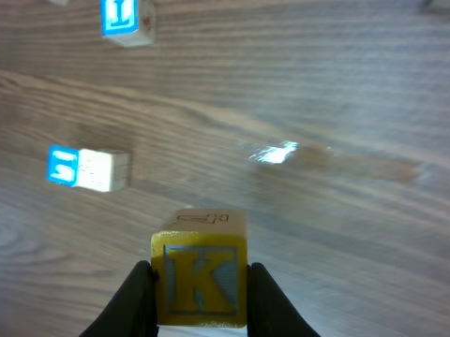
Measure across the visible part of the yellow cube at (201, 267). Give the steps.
Physical span ≈ 2.6 cm
Edges: (152, 267), (245, 268)
Span in pixels = √((245 − 152)² + (268 − 267)²) = 93 px
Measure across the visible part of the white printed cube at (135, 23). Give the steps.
Physical span ≈ 4.0 cm
Edges: (102, 23), (155, 23)
Span in pixels = 155 − 102 = 53 px
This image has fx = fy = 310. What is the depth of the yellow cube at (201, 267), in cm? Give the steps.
Depth = focal length × physical span ÷ span in pixels = 310 × 2.6 ÷ 93 = 8.7 cm
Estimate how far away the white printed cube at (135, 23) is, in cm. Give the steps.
Depth = focal length × physical span ÷ span in pixels = 310 × 4.0 ÷ 53 = 23.4 cm
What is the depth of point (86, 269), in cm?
28.8
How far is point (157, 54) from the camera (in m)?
0.248
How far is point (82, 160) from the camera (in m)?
0.242
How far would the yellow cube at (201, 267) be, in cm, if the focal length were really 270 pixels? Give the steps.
Depth = focal length × physical span ÷ span in pixels = 270 × 2.6 ÷ 93 = 7.5 cm
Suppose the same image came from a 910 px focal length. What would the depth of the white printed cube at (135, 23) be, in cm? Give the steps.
Depth = focal length × physical span ÷ span in pixels = 910 × 4.0 ÷ 53 = 68.7 cm
